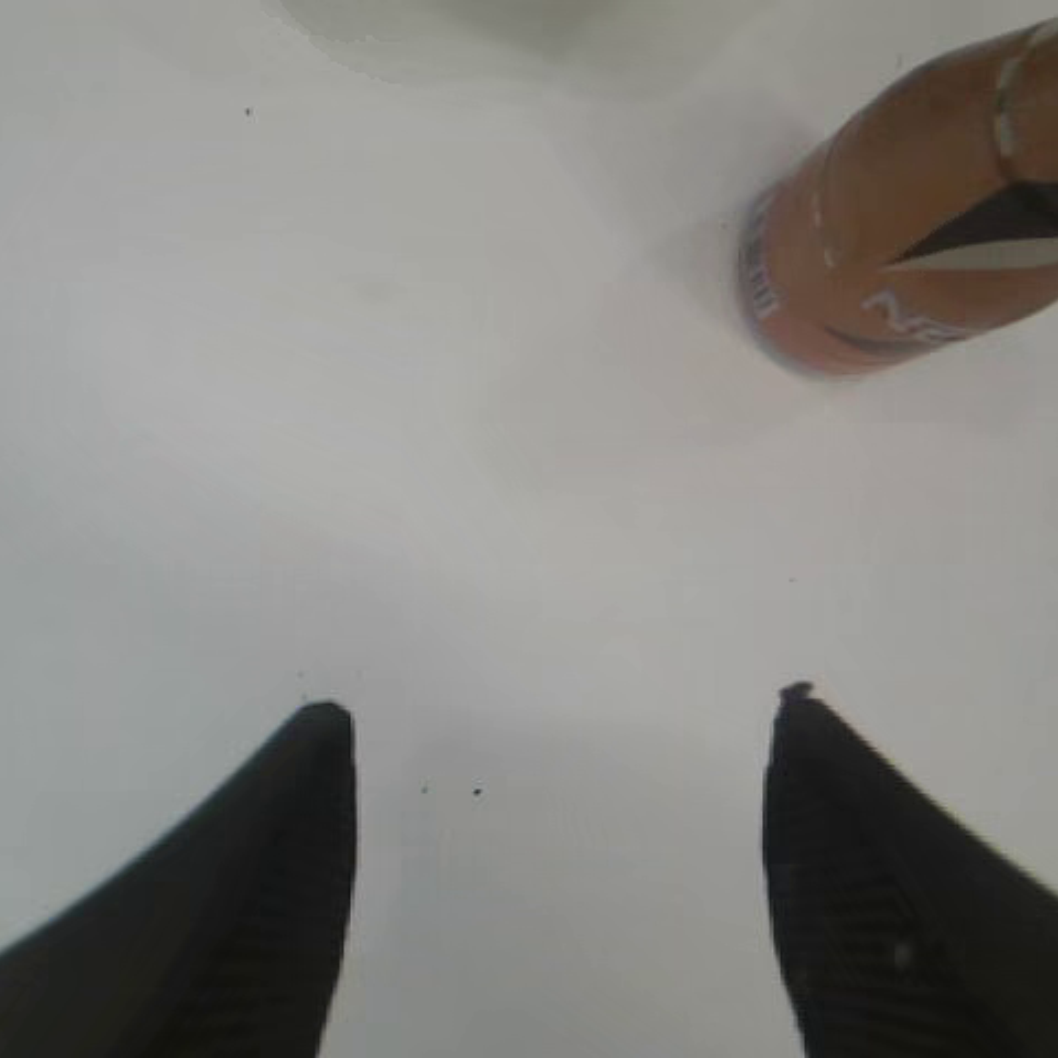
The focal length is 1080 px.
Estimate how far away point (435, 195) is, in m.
0.276
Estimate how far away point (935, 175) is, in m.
0.199
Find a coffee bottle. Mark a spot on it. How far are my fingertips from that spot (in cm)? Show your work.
Where the fingertips would meet: at (563, 780), depth ≈ 12.0 cm
Coffee bottle: at (940, 245), depth ≈ 20.5 cm
Forward = object depth - fingertip depth = 20.5 - 12.0 = 8.5 cm
Right of the fingertips ≈ 7.2 cm
Down from the fingertips ≈ -7.8 cm
Straight-line distance = sqrt(forward^2 + right^2 + down^2) = sqrt(8.5^2 + 7.2^2 + (-7.8)^2) = 13.6 cm
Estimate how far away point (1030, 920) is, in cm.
7.7
